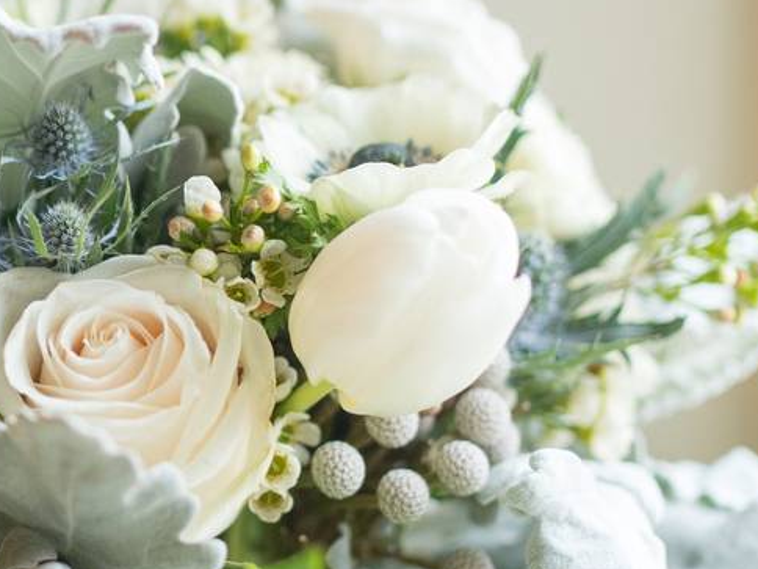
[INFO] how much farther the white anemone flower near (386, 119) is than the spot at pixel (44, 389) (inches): 2.6
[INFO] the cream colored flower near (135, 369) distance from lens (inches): 15.4
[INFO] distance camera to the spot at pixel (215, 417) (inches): 15.2
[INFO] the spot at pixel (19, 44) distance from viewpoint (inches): 15.9
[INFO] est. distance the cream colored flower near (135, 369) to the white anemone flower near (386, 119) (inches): 4.2
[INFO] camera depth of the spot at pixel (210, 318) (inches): 15.6
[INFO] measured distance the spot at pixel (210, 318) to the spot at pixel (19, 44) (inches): 2.9
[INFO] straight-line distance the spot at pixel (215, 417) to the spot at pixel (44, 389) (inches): 1.4
